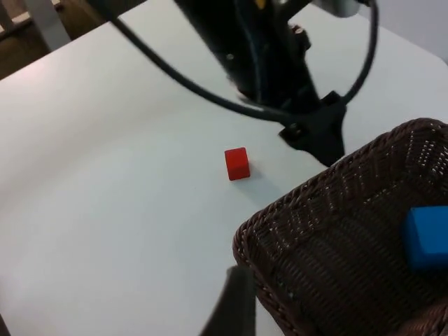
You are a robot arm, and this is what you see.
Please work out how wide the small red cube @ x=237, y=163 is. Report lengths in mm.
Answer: Approx. 29mm
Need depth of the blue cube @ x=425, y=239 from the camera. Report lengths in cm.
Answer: Approx. 42.2cm
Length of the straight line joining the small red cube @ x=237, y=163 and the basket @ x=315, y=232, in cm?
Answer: Approx. 12.9cm
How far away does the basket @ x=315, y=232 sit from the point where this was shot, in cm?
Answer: Approx. 49.5cm
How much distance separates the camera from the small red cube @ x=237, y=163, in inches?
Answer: Approx. 21.4in
